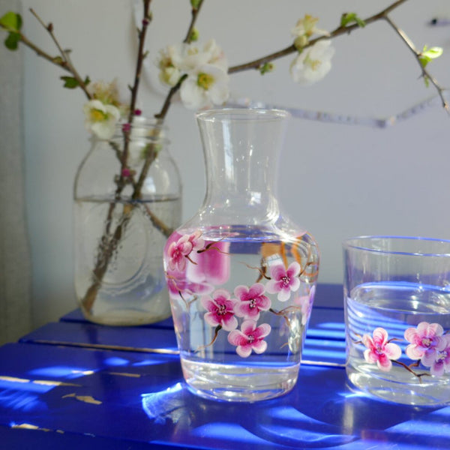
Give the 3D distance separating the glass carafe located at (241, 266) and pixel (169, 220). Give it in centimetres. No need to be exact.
17 cm
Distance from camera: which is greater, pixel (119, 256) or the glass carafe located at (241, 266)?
Pixel (119, 256)
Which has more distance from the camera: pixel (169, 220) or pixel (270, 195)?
Pixel (169, 220)
